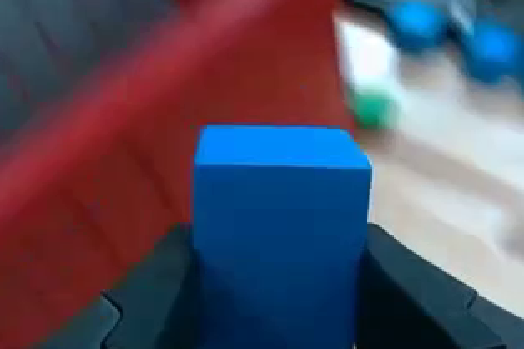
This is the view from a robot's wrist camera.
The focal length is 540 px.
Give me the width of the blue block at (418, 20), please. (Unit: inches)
Around 1.8 inches across.
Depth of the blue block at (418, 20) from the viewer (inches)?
16.9 inches, roughly.
